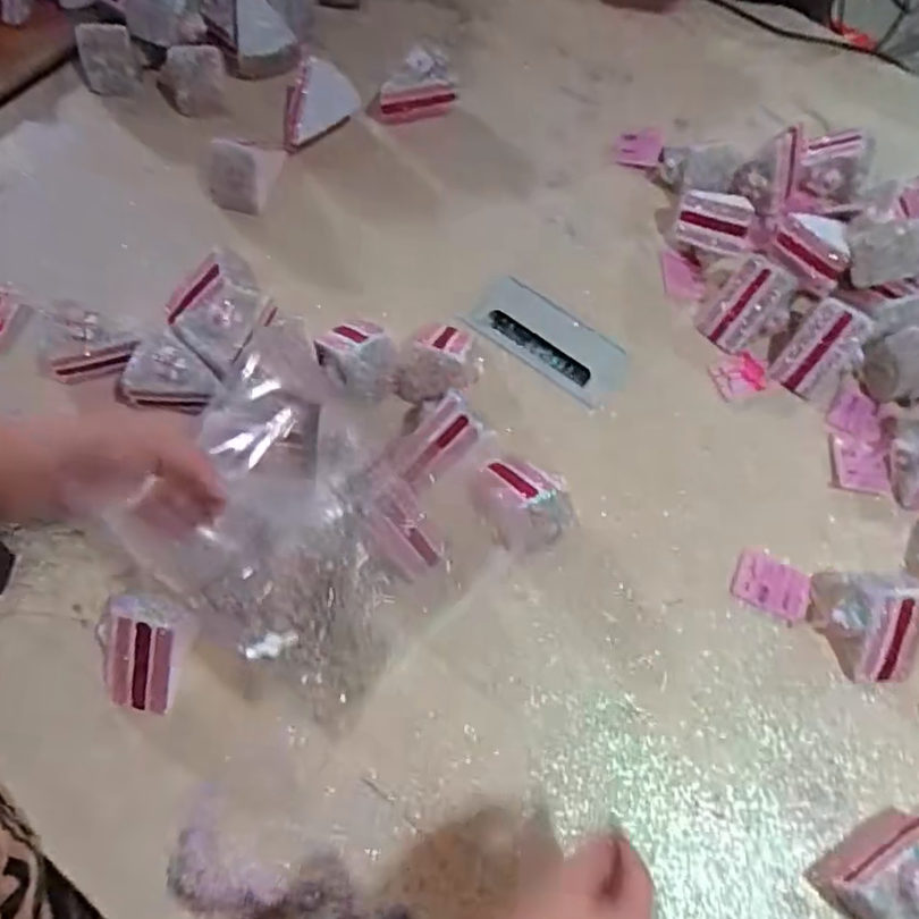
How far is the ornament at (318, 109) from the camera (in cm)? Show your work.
Endpoints: (309, 55), (309, 144)
Real span ≈ 10.1 cm
Apparent span = 144 - 55 = 89 px
Focal length ≈ 720 px
Depth = focal length × real span / apparent span = 720 × 10.1 / 89 = 81.7 cm
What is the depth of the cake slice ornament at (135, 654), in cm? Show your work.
Endpoints: (141, 593), (141, 712)
Real span ≈ 9.3 cm
Apparent span = 712 - 593 = 119 px
Depth = focal length × real span / apparent span = 720 × 9.3 / 119 = 56.3 cm
